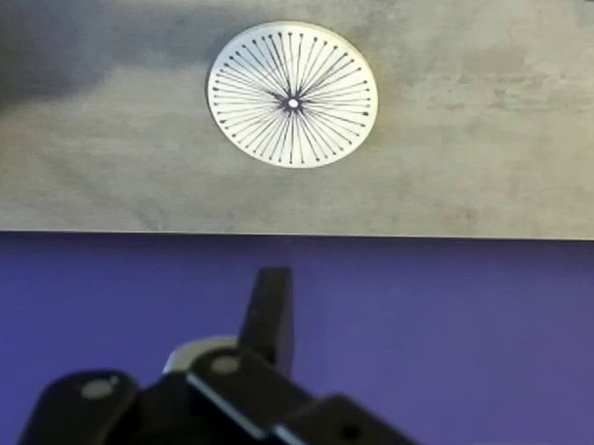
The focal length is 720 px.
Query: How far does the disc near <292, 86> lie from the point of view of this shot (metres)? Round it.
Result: It's roughly 0.43m from the lens.
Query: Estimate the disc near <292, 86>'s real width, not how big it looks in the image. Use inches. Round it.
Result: Somewhere near 4in.
